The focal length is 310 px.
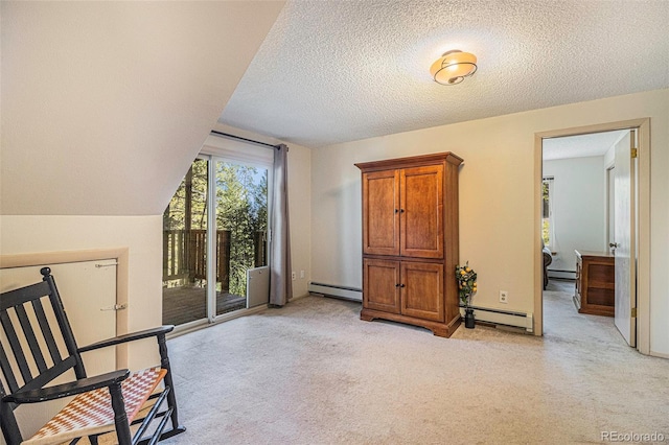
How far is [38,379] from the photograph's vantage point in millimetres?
1265

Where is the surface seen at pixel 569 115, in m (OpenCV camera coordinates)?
(2.31, -1.06, 3.03)

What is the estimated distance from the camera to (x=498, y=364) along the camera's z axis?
2.48 m

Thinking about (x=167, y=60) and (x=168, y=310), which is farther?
(x=168, y=310)

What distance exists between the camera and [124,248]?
6.05 ft

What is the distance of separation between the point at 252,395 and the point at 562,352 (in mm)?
2633

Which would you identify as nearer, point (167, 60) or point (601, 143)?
point (167, 60)

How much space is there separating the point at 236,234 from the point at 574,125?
3.84 m

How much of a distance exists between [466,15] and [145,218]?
7.41 ft

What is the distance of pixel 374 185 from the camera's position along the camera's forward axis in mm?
3545

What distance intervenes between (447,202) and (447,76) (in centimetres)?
132

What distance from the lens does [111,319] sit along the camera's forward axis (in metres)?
1.80

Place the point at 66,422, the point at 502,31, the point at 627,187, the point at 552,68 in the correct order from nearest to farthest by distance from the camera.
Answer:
the point at 66,422 → the point at 502,31 → the point at 552,68 → the point at 627,187

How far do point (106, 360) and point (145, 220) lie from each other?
843mm

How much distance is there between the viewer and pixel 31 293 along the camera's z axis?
135 centimetres

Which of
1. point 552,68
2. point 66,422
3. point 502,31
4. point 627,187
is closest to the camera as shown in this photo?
point 66,422

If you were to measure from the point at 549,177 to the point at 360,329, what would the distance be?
17.1 ft

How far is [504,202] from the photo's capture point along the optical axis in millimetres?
3350

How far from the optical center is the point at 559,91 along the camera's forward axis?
271 cm

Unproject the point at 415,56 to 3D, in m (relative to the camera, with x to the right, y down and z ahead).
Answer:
(0.57, -1.17, 2.17)

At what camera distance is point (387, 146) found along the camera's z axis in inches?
163

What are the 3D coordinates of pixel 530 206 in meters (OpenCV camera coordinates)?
(2.04, -0.17, 3.21)

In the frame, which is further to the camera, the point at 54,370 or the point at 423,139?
the point at 423,139
